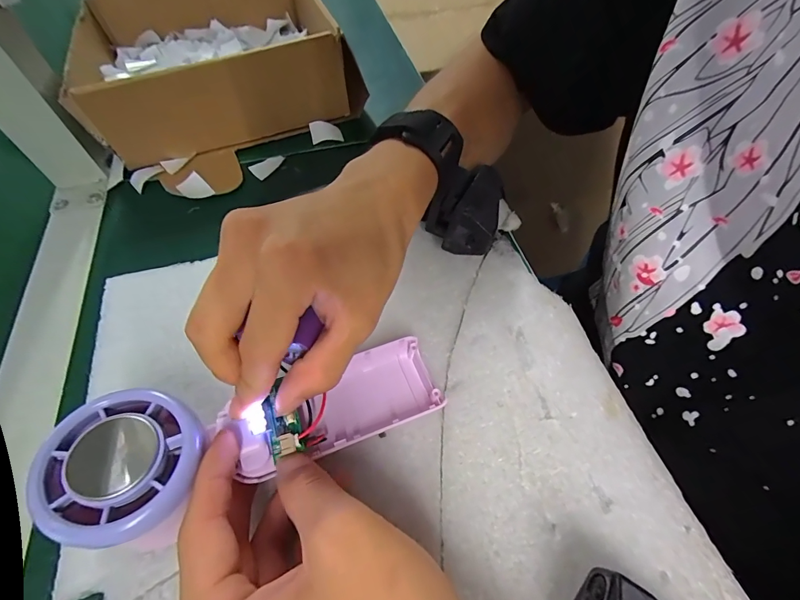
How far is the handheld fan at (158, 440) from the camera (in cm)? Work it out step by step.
Opposite edges: (36, 527), (416, 337)
Physical size ~ 19.5 cm
Apparent size = sqrt((416 - 36)**2 + (527 - 337)**2) = 425 px
Focal length ~ 390 px
Distance from the camera = focal length * physical size / apparent size = 390 * 19.5 / 425 = 17.9 cm
